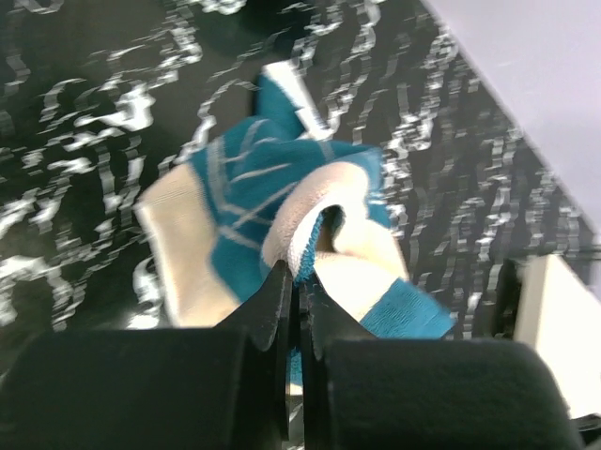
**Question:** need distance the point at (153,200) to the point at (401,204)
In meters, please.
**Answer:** Approximately 0.293 m.

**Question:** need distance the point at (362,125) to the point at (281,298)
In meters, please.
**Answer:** Approximately 0.366 m.

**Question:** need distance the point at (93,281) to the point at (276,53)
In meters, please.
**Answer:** Approximately 0.273 m.

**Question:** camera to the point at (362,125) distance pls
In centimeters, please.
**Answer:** Maybe 43.1 cm.

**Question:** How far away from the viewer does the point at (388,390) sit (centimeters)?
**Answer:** Estimated at 3.1 cm.

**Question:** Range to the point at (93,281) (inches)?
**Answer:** Close to 10.2 in.

